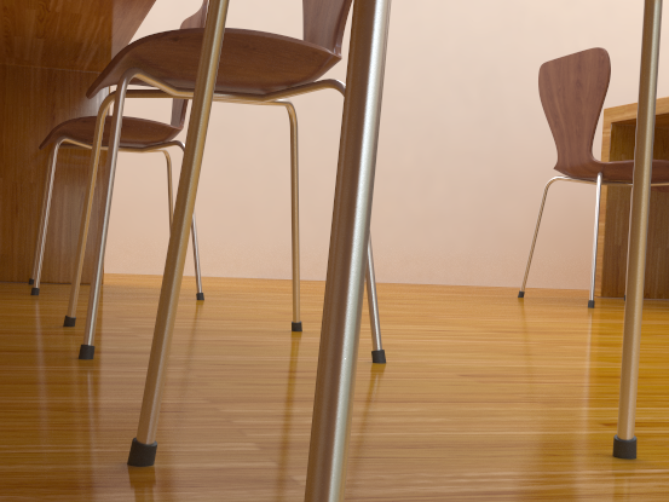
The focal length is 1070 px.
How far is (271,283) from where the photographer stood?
133 inches

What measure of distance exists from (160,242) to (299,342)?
2.15m

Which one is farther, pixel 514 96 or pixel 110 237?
pixel 514 96

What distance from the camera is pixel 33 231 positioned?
2.77 metres

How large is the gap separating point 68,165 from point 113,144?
157 cm

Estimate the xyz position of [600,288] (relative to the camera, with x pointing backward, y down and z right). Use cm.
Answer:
(-345, 12, 85)

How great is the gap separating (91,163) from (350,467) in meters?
0.98

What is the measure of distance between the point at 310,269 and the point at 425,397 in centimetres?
272

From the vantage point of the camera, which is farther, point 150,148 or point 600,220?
point 600,220

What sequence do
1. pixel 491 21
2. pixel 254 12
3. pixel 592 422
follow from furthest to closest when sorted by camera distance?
pixel 491 21 > pixel 254 12 > pixel 592 422

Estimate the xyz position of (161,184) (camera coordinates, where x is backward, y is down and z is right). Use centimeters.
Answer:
(-362, -22, -58)

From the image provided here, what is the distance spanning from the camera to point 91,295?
4.08 ft

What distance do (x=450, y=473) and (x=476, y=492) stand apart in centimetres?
5

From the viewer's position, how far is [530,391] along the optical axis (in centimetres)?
114

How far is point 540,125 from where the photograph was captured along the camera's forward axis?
4.01 meters

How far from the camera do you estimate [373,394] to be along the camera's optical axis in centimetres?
106

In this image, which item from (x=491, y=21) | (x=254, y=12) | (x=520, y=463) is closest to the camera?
(x=520, y=463)

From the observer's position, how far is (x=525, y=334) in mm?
1878

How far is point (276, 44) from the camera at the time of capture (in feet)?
4.30

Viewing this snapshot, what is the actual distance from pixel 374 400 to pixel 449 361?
0.39 m

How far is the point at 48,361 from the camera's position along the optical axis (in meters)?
1.20

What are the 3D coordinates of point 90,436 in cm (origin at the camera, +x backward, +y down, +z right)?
(-78, 14, -18)

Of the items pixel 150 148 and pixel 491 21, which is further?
pixel 491 21
